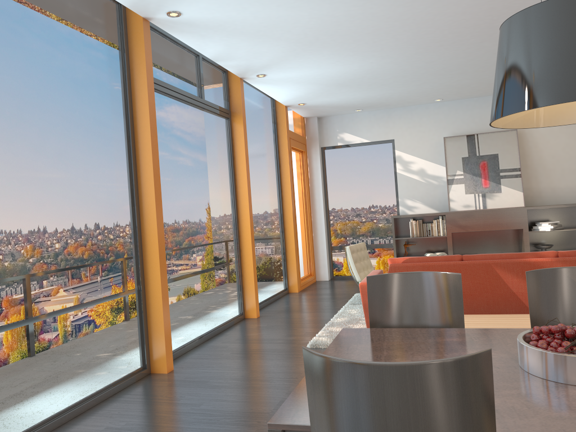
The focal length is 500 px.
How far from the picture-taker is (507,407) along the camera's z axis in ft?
4.80

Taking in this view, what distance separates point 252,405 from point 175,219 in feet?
7.27

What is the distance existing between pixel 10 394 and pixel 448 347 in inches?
103

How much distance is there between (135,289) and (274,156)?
4.40 metres

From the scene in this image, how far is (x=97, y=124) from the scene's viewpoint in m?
4.01

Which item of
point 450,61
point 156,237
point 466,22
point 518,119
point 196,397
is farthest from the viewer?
point 450,61

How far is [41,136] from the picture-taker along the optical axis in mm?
3439

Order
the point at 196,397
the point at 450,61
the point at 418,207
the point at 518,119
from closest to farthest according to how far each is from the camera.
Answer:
1. the point at 518,119
2. the point at 196,397
3. the point at 450,61
4. the point at 418,207

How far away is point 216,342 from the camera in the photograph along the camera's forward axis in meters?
5.38

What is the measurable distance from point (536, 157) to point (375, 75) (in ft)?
11.9

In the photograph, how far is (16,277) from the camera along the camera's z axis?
10.4ft

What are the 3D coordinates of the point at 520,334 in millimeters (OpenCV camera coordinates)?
(880, 464, 1887)

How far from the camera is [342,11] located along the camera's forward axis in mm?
4588

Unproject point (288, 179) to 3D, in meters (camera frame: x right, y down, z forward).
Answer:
(0.00, -0.55, 8.38)

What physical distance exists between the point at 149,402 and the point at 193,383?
44 cm

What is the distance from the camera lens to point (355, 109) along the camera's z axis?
917 cm

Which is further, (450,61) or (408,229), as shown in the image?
(408,229)

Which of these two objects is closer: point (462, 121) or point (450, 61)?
point (450, 61)

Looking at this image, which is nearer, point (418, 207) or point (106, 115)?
point (106, 115)

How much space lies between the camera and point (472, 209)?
28.0 ft

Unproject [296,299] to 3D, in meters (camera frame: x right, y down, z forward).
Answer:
(0.13, 1.36, 7.70)

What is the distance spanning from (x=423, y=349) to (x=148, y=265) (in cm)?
294

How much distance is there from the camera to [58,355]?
11.3ft
